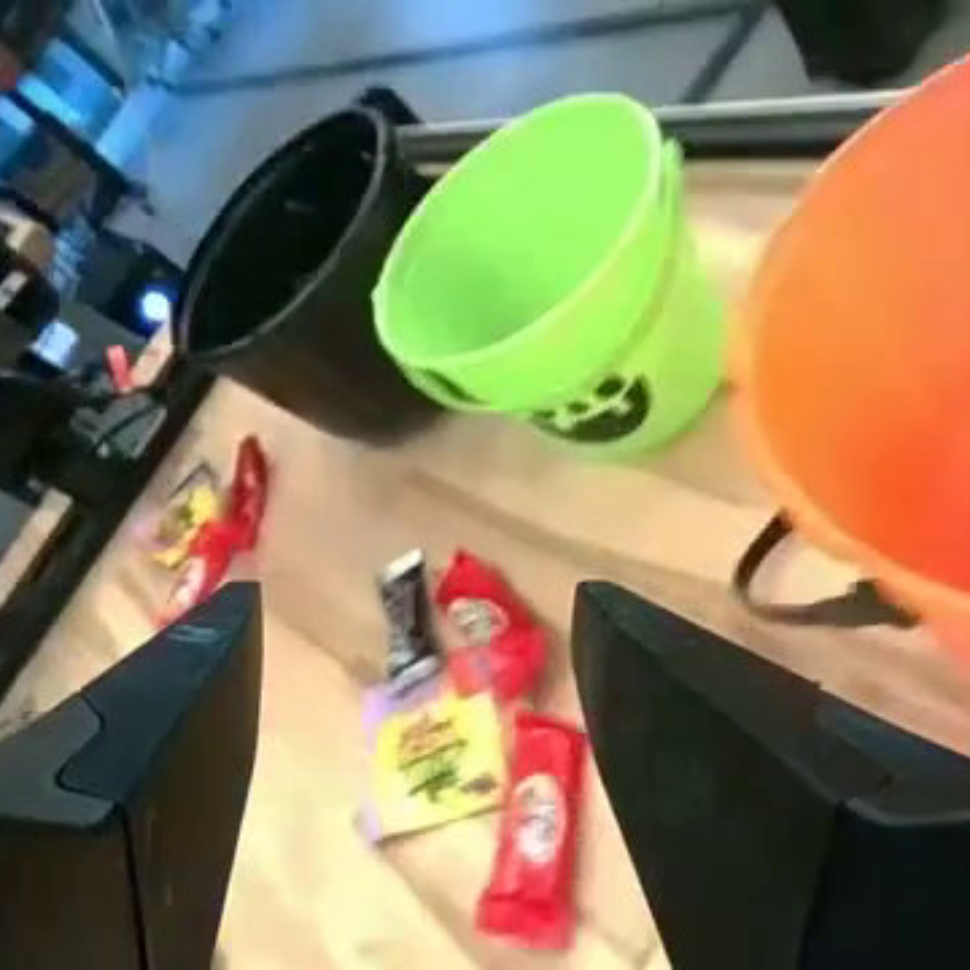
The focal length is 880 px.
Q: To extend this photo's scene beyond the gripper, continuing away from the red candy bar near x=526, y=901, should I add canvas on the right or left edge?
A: left
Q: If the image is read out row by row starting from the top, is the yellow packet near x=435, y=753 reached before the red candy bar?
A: yes
